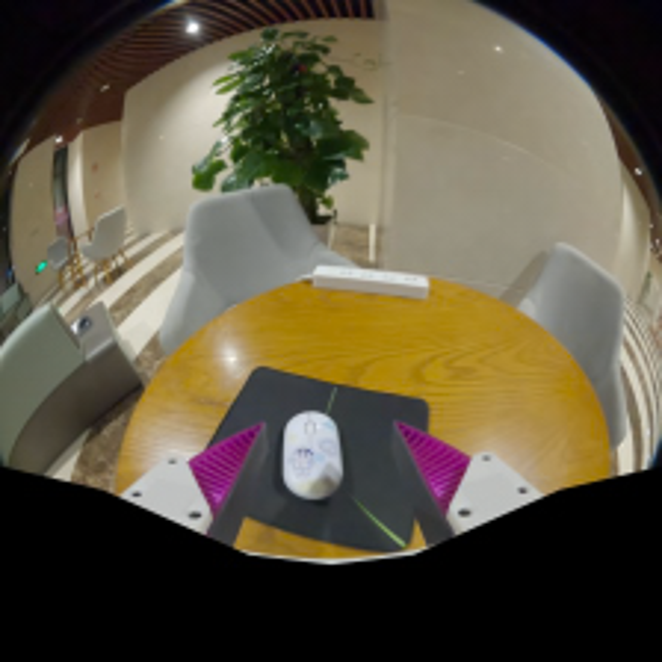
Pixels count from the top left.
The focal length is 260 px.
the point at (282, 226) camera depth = 103.6 cm
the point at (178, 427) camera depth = 27.6 cm
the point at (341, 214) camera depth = 359.0 cm
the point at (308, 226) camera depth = 108.0 cm
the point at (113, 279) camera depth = 244.3 cm
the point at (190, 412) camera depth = 29.7 cm
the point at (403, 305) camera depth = 48.5 cm
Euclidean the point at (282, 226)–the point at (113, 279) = 304.2 cm
